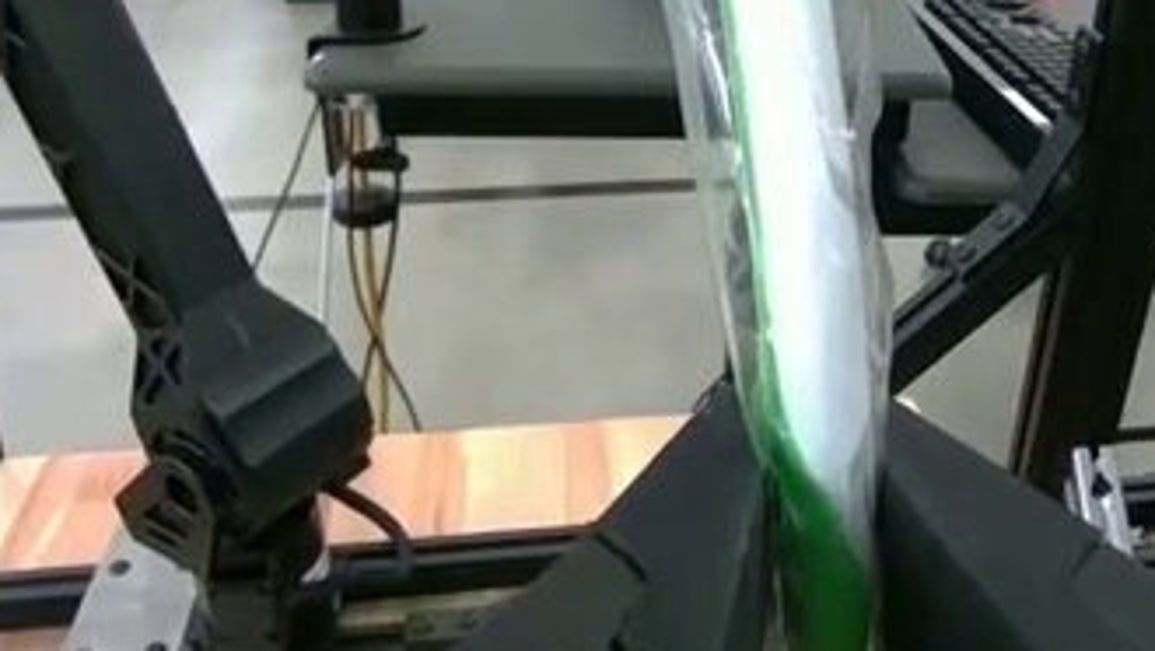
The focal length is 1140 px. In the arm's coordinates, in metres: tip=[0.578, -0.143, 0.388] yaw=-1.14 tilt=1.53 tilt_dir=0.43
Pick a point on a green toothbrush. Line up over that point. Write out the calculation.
Green toothbrush: pixel (782, 127)
Where the gripper would land: (811, 438)
Offset right in the picture ≈ -0.006 m
Offset up in the picture ≈ -0.003 m
Picture right, in the arm's axes = (cos(yaw), sin(yaw)) = (cos(-1.14), sin(-1.14)) = (0.418, -0.909)
Picture up, in the arm's axes = (-sin(yaw), cos(yaw)) = (0.909, 0.418)
Move = offset right · picture right + offset up · picture up = -0.006 · (0.418, -0.909) + (-0.003) · (0.909, 0.418) = (-0.005, 0.004) m
Target = tip + move = (0.578, -0.143) + (-0.005, 0.004) = (0.573, -0.139) m
Length of the move = √((-0.005)² + 0.004²) = 0.006 m
Lined up to begin with (within 0.02 m)? 0.006 < 0.02, so yes
